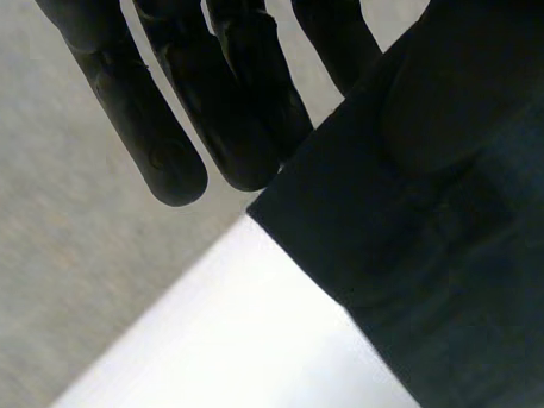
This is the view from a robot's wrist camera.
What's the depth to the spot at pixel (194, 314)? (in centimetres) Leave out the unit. 63.0
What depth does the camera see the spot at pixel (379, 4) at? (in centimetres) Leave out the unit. 83.2
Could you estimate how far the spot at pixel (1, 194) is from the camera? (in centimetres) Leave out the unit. 65.0
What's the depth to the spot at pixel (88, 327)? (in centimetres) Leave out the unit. 72.1
